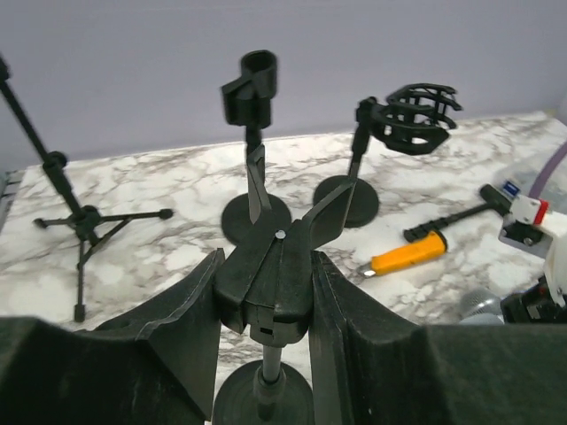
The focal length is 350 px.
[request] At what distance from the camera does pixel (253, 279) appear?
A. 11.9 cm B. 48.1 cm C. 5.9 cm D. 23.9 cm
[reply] A
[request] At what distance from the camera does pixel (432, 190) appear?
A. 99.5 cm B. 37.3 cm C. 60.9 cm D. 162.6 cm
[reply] C
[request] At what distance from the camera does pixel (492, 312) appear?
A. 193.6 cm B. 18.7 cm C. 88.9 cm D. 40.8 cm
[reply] D
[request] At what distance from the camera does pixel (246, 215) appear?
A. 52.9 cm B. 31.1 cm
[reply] A
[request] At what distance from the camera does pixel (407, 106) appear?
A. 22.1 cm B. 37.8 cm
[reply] B
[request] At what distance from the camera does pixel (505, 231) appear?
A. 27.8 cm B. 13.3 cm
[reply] A
